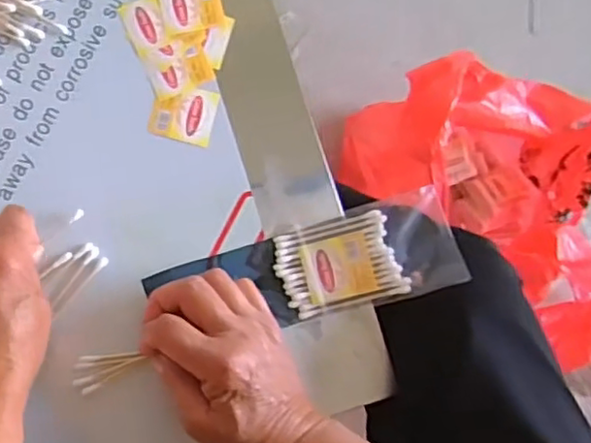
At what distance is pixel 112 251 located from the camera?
1.322ft

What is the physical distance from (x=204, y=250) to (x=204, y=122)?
0.293ft

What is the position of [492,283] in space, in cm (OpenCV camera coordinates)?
(11.8, 4.0, 44.2)

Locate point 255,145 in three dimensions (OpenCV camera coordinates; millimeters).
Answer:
(-31, -52, 437)

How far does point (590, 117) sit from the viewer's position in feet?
2.73

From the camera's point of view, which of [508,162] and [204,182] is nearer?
[204,182]

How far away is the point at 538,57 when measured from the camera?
3.486 feet

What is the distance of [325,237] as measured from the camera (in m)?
0.43

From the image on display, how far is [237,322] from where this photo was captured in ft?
1.23

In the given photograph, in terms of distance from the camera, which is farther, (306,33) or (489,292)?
(306,33)

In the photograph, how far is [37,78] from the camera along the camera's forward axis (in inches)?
15.70

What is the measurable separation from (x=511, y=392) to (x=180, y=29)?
31.3 centimetres

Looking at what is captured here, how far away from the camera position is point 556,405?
0.42 meters

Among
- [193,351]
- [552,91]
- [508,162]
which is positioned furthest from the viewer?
[508,162]

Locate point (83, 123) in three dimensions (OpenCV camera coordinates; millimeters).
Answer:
(-146, -68, 406)

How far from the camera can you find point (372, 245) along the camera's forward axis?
0.44 meters

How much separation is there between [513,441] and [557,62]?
79.5cm

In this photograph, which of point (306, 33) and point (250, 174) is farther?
point (306, 33)

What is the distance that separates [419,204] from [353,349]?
10.7 centimetres

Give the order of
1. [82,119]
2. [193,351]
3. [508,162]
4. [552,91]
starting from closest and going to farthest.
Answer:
[193,351] < [82,119] < [552,91] < [508,162]

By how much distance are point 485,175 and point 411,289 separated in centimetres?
51.0

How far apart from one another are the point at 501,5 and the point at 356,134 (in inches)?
14.89

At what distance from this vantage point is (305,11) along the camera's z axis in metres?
0.97
